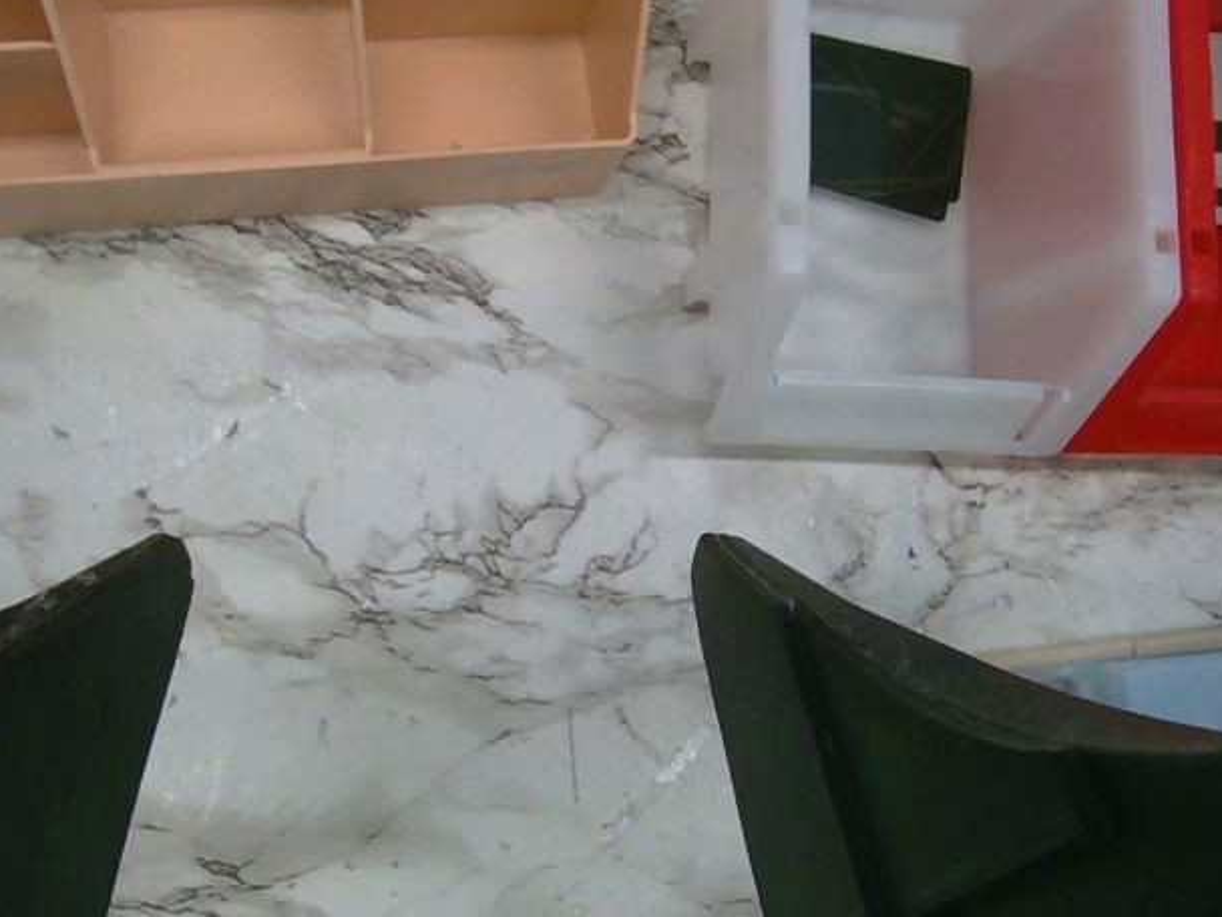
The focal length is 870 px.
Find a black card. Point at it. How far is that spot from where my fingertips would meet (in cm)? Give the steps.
Where the fingertips would meet: pixel (444, 555), depth ≈ 14.9 cm
Black card: pixel (889, 123), depth ≈ 31.6 cm
Ahead = object depth − fingertip depth = 31.6 − 14.9 = 16.7 cm
Right of the fingertips ≈ 15.5 cm
Down from the fingertips ≈ -13.6 cm
Distance = √(ahead² + right² + down²) = √(16.7² + 15.5² + (-13.6)²) = 26.5 cm
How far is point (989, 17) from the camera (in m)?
0.314
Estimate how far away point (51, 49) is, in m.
0.233
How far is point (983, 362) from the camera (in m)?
0.310
